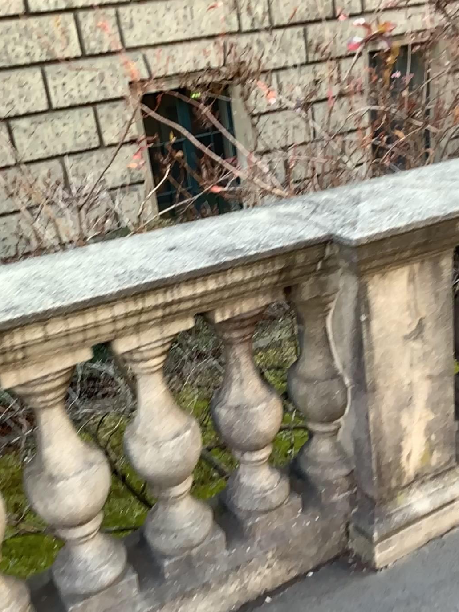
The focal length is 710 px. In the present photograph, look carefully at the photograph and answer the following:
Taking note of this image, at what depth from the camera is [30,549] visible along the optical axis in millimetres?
2120

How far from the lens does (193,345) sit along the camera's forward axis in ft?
8.55

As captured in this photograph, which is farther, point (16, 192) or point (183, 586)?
point (16, 192)

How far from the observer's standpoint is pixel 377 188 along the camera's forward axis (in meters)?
1.95

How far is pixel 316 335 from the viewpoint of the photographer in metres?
1.95

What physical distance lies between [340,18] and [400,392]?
6.00 ft

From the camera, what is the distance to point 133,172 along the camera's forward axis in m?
2.26

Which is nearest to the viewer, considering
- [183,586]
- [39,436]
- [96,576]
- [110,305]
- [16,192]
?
[110,305]

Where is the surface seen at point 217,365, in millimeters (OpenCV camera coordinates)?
(-45, 216, 2543)

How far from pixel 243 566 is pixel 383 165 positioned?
1304 mm

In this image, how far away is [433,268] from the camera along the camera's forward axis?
76.7 inches

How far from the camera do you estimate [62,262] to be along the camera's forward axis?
1624 millimetres

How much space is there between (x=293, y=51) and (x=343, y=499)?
73.4 inches

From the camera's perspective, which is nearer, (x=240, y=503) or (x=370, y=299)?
(x=370, y=299)

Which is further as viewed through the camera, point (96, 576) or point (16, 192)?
point (16, 192)

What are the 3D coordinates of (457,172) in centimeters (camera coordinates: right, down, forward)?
(66, -39, 204)

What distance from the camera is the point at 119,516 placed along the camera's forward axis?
85.2 inches

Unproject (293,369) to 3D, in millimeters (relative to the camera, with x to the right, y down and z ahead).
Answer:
(185, 182, 2034)

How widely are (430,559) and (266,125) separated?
5.42 feet

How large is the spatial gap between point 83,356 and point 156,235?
1.17 feet

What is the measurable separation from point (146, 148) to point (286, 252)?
36.9 inches

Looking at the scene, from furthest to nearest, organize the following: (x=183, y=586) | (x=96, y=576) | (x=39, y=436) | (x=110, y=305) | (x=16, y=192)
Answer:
(x=16, y=192) > (x=183, y=586) > (x=96, y=576) > (x=39, y=436) > (x=110, y=305)

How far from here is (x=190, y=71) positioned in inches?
93.5
